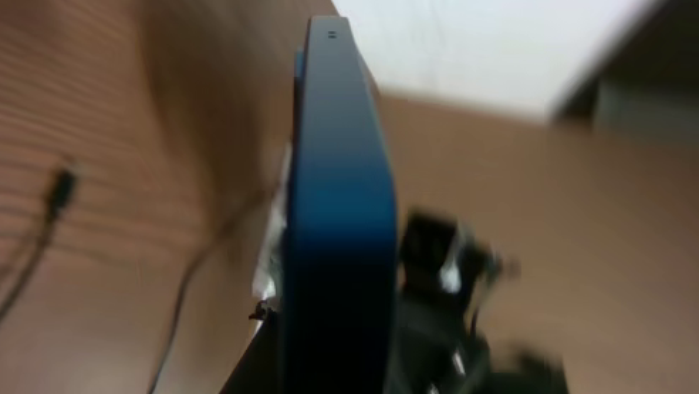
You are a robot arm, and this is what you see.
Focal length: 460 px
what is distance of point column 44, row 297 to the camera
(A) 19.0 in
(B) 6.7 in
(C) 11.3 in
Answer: C
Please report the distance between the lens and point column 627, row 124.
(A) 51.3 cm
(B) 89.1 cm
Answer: B
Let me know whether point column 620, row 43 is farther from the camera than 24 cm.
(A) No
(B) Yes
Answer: B
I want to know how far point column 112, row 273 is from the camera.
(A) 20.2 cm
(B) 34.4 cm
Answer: B
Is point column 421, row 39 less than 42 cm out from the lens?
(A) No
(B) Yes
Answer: A
